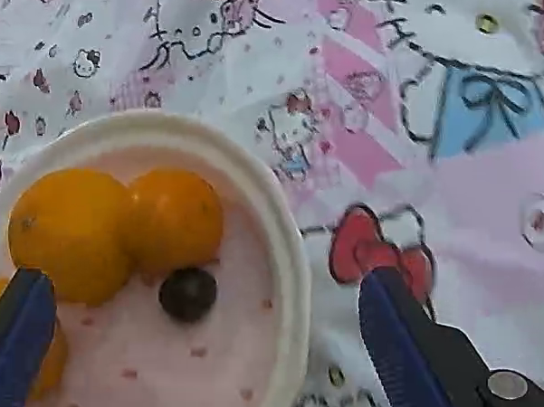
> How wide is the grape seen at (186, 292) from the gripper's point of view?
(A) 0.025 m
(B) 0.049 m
A
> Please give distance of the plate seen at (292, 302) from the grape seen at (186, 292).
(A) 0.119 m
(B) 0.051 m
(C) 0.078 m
B
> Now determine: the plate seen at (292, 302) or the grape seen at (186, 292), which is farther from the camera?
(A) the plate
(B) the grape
B
